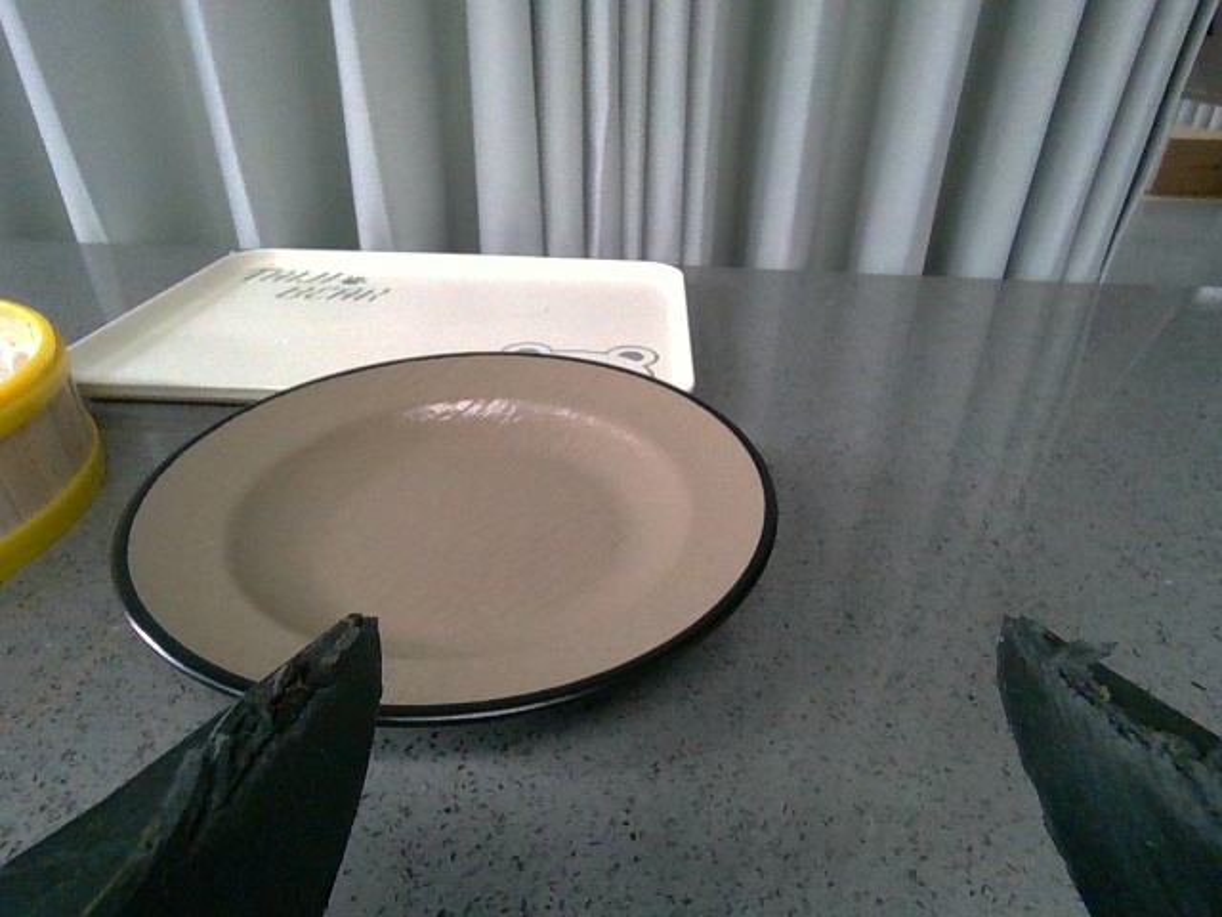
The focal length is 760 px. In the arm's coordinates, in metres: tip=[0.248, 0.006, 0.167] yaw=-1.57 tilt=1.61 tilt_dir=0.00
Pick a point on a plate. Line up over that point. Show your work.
Plate: at (541, 520)
Spot straight below the gripper: below the image
Offset right in the image ≈ -0.038 m
Offset up in the image ≈ 0.179 m
Image right, in the arm's axes = (cos(yaw), sin(yaw)) = (cos(-1.57), sin(-1.57)) = (0.001, -1.000)
Image up, in the arm's axes = (-sin(yaw), cos(yaw)) = (1.000, 0.001)
Move = offset right · image right + offset up · image up = -0.038 · (0.001, -1.000) + 0.179 · (1.000, 0.001) = (0.179, 0.038) m
Goal = tip + move = (0.248, 0.006) + (0.179, 0.038) = (0.427, 0.044) m
Length of the move = √(0.179² + 0.038²) = 0.183 m
Lined up already (within 0.02 m)? 0.183 ≥ 0.02, so no
